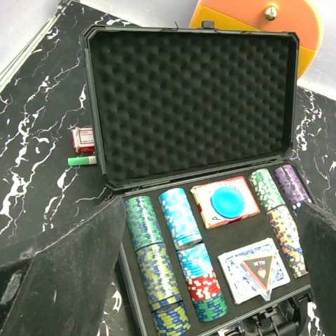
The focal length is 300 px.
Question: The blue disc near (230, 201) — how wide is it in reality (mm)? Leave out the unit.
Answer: 50

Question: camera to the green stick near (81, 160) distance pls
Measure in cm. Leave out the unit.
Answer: 46.8

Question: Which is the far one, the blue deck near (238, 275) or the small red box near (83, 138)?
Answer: small red box

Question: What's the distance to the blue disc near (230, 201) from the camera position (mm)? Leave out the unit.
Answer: 448

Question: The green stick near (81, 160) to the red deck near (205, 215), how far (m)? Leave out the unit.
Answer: 0.212

